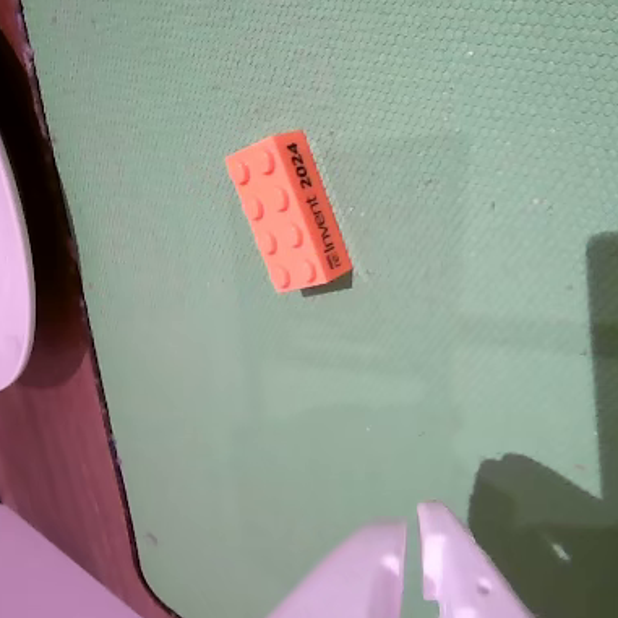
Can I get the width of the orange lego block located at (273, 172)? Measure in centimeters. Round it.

Looks like 2 centimeters.

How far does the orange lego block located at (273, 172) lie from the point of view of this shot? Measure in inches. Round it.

5 inches, roughly.

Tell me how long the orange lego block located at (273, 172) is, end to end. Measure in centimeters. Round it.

It's about 4 centimeters long.

